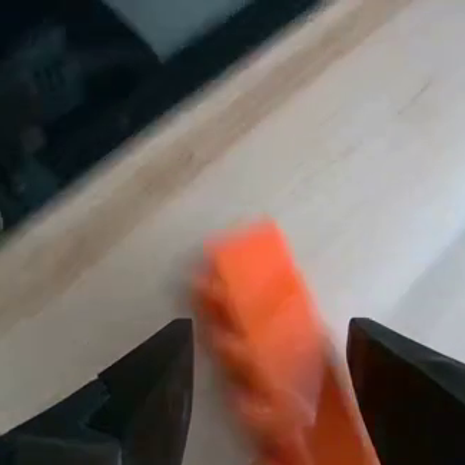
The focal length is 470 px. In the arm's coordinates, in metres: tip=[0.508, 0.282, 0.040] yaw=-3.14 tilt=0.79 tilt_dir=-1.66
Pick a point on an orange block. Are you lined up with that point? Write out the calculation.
Orange block: at (272, 356)
Spot straight below the gripper: (278, 339)
Error right in the picture ≈ -0.002 m
Error up in the picture ≈ -0.005 m
Picture right, in the arm's axes = (cos(yaw), sin(yaw)) = (cos(-3.14), sin(-3.14)) = (-1.000, -0.002)
Picture up, in the arm's axes = (-sin(yaw), cos(yaw)) = (0.002, -1.000)
Move = error right × picture right + error up × picture up = -0.002 × (-1.000, -0.002) + (-0.005) × (0.002, -1.000) = (0.002, 0.005) m
New position = tip + move = (0.508, 0.282) + (0.002, 0.005) = (0.510, 0.287) m
Length of the move = √(0.002² + 0.005²) = 0.005 m
Lined up (within 0.02 m)? 0.005 < 0.02, so yes
